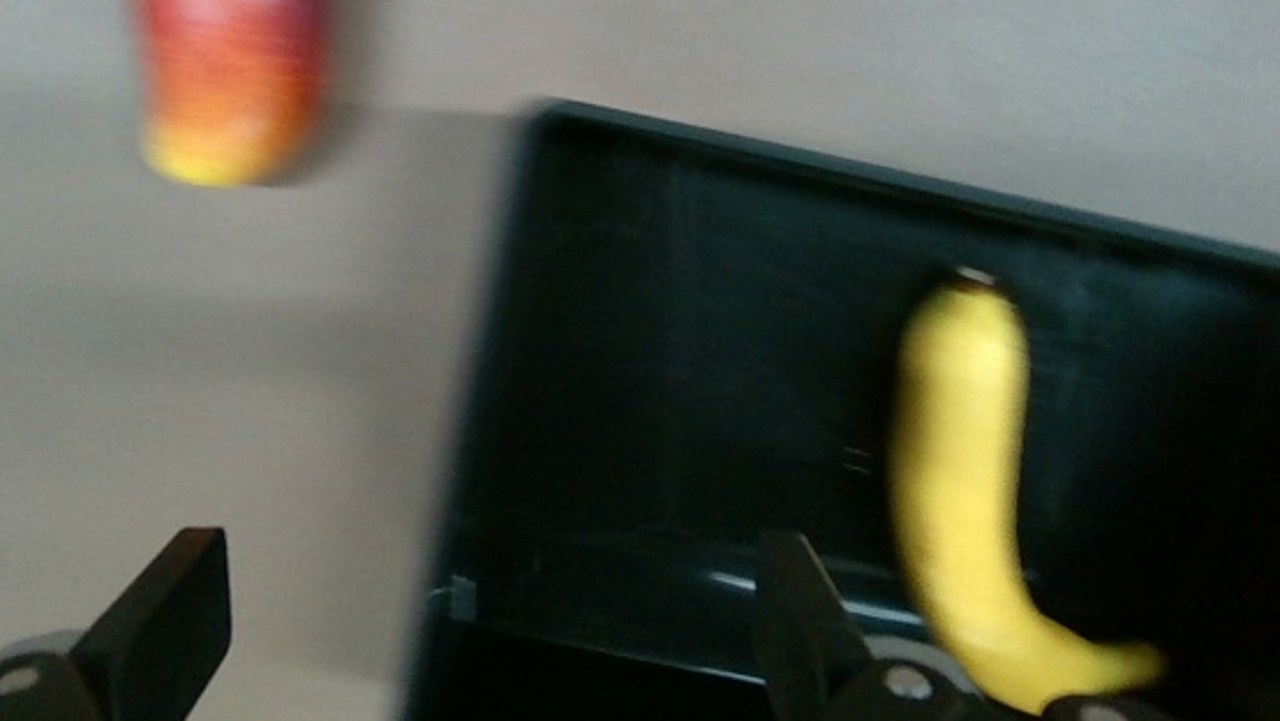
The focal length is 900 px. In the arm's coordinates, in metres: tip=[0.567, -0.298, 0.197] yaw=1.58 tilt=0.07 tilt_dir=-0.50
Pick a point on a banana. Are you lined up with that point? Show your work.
Banana: pixel (964, 352)
Where the gripper would land: (540, 319)
Offset right in the picture ~ 0.156 m
Offset up in the picture ~ -0.005 m
Picture right, in the arm's axes = (cos(yaw), sin(yaw)) = (cos(1.58), sin(1.58)) = (-0.009, 1.000)
Picture up, in the arm's axes = (-sin(yaw), cos(yaw)) = (-1.000, -0.009)
Move = offset right * picture right + offset up * picture up = 0.156 * (-0.009, 1.000) + (-0.005) * (-1.000, -0.009) = (0.004, 0.156) m
Target = tip + move = (0.567, -0.298) + (0.004, 0.156) = (0.571, -0.142) m
Distance to move = sqrt(0.004**2 + 0.156**2) = 0.156 m
Lined up (within 0.02 m)? 0.156 >= 0.02, so no
